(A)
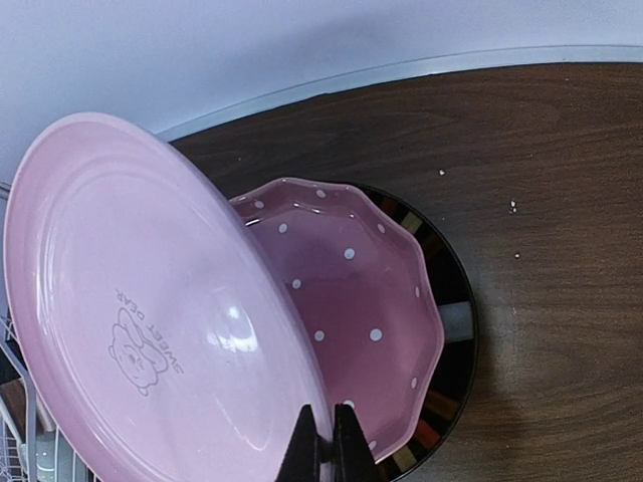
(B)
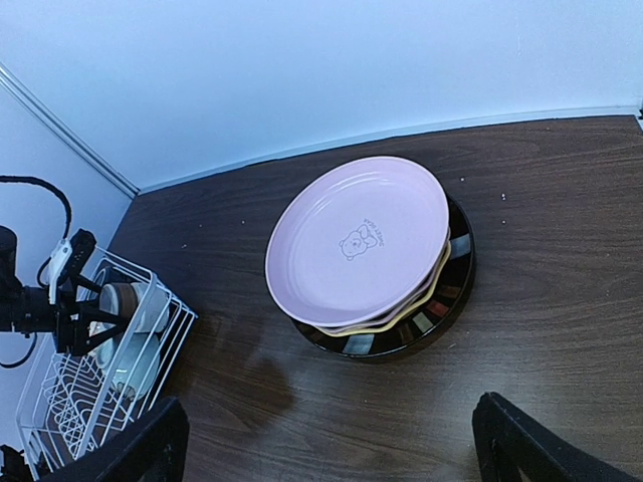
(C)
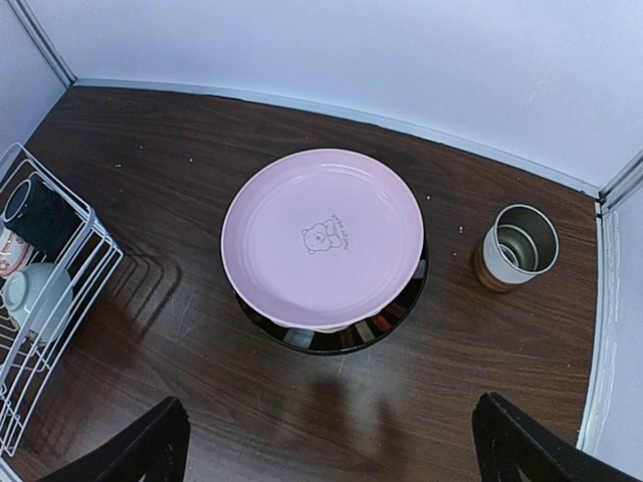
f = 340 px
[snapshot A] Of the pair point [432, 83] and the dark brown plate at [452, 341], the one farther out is point [432, 83].
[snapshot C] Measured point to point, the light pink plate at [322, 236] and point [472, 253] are 188 mm apart.
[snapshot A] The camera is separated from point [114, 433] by 147 mm.
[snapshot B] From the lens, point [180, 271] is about 555 mm away.
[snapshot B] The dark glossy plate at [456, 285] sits 303 mm from the camera.
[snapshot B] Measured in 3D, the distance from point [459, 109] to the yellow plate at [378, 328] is 345 mm.
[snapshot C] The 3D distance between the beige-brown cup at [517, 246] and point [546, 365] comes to 147 mm.
